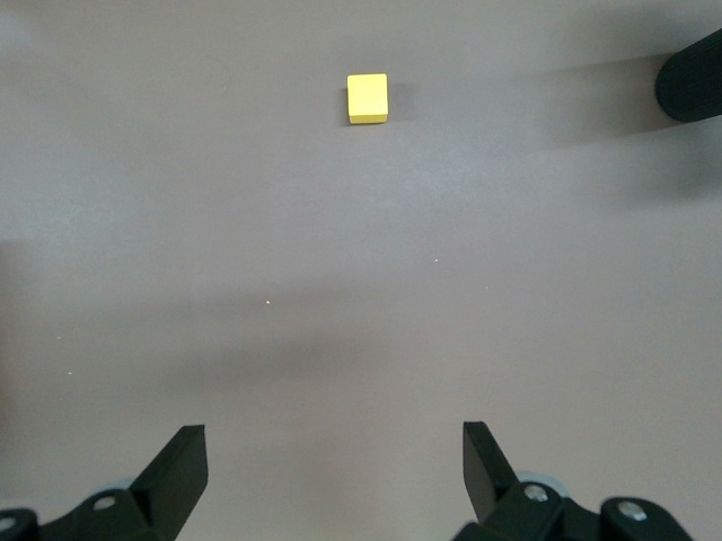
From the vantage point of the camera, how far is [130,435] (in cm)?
65.2

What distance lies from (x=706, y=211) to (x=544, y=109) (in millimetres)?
270

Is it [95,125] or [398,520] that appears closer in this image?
[95,125]

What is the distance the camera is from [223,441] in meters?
0.652

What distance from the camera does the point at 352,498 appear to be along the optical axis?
662 millimetres

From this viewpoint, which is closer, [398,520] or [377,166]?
[377,166]

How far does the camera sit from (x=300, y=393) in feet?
2.104

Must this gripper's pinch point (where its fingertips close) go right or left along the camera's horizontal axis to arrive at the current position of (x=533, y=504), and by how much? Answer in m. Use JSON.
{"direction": "right", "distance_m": 0.050}

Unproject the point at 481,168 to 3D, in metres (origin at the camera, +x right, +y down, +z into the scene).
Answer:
(0.161, -0.143, 0.599)

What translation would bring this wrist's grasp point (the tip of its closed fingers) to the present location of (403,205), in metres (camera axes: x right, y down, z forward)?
(0.065, -0.152, 0.442)

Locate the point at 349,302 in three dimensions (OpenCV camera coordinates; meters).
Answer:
(-0.021, 0.043, 0.623)

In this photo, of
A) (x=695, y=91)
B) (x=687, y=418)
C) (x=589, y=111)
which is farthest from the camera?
(x=687, y=418)

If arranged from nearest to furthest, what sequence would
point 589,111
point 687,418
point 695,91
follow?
point 695,91 → point 589,111 → point 687,418

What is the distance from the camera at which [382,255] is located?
61.5 cm

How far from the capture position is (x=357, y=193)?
605mm

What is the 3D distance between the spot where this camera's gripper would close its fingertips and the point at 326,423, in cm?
51.2

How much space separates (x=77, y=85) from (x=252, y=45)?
24.6 cm

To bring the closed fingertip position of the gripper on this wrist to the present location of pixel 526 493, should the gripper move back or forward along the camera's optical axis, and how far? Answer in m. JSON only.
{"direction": "back", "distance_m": 0.058}

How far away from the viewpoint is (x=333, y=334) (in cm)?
63.0

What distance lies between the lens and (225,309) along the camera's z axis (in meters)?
0.627

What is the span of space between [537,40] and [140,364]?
2.358ft

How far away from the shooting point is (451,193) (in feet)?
1.980

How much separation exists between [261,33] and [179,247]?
312 mm

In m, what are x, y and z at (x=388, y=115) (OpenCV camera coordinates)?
(0.034, -0.213, 0.592)

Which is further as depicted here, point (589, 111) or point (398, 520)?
point (398, 520)

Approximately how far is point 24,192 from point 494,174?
658mm

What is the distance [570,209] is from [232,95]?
489mm
